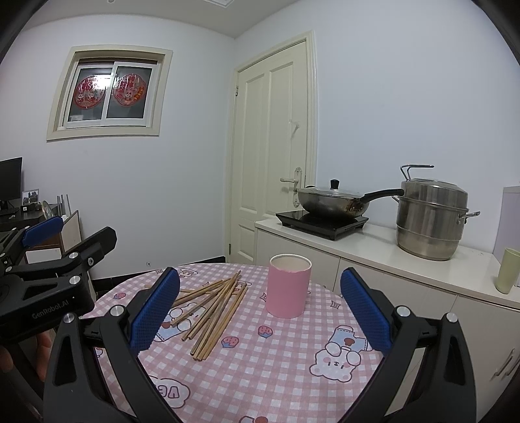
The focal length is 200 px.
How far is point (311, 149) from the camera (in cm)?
114.9
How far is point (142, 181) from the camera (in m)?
1.425
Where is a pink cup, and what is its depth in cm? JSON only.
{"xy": [286, 306], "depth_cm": 34.2}
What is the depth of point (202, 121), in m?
1.644
